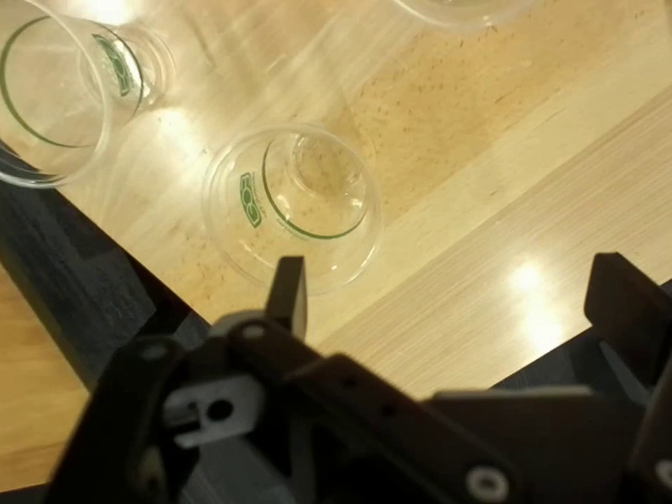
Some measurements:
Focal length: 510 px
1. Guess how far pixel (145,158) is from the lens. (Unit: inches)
15.2 inches.
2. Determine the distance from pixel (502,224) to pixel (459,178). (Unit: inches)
1.9 inches.
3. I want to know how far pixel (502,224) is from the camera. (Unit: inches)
14.4 inches.
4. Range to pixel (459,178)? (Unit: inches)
14.0 inches.
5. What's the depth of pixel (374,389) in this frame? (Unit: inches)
3.4 inches.
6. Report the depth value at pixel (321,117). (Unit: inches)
13.9 inches.
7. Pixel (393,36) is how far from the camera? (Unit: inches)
12.7 inches.
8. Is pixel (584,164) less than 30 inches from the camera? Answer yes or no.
Yes.
